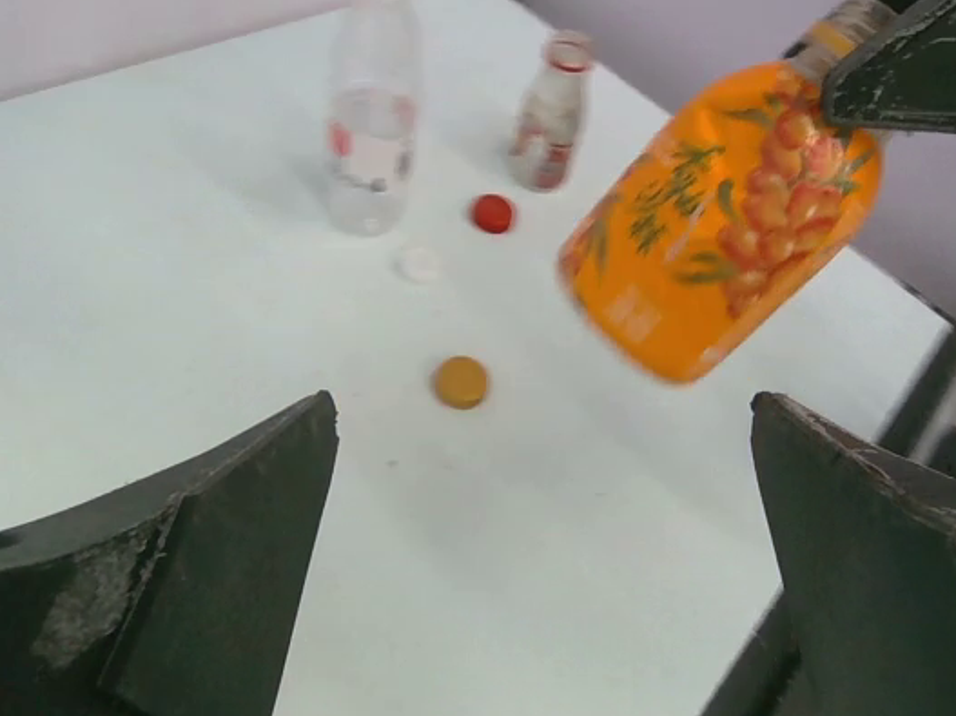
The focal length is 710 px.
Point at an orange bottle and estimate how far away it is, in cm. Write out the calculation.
Pixel: (744, 196)
Edges: (683, 108), (831, 256)
Span in pixels = sqrt((831 - 683)^2 + (256 - 108)^2) = 209 px
Physical span ≈ 6.0 cm
Distance from the camera = focal length * physical span / span in pixels = 710 * 6.0 / 209 = 20.4 cm
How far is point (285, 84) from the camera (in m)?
0.680
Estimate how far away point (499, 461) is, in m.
0.499
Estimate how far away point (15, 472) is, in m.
0.414
